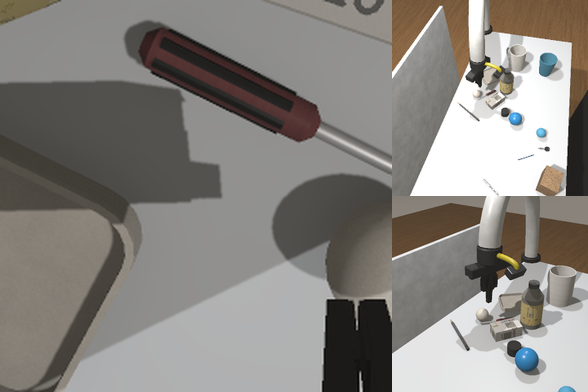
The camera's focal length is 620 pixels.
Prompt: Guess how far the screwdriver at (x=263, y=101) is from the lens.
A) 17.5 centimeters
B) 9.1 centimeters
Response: A

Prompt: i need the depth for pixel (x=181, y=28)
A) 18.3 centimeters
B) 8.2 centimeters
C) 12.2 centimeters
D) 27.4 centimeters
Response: A

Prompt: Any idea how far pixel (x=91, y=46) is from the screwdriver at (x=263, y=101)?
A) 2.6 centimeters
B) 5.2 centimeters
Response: B

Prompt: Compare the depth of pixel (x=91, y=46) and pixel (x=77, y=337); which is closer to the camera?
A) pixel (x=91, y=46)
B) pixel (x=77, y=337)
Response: A

